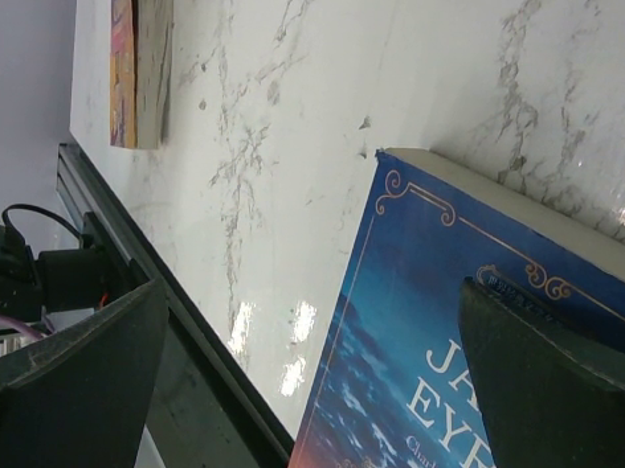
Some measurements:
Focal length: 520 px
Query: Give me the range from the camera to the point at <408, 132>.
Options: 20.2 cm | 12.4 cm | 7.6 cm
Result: 20.2 cm
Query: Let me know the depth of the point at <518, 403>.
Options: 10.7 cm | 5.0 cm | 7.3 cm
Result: 10.7 cm
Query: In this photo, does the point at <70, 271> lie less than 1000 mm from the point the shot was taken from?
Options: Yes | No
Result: Yes
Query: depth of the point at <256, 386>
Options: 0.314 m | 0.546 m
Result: 0.314 m
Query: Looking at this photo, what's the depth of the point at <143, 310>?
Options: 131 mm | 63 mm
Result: 131 mm
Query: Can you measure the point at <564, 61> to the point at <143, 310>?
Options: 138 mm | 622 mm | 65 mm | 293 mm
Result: 138 mm
